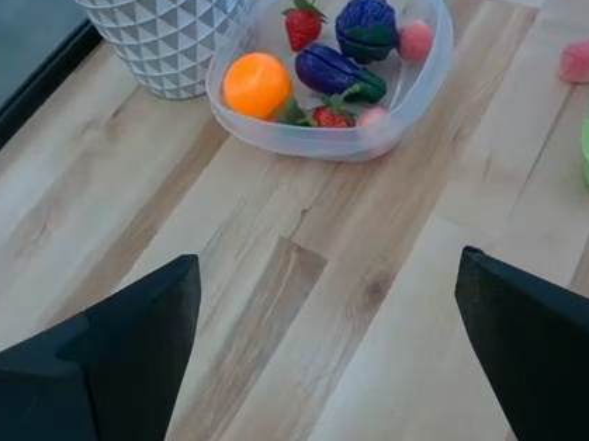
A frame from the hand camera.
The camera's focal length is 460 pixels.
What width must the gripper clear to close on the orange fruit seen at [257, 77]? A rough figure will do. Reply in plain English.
I'd estimate 5 centimeters.
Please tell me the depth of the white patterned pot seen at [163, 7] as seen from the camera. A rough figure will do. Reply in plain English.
It's about 34 centimeters away.
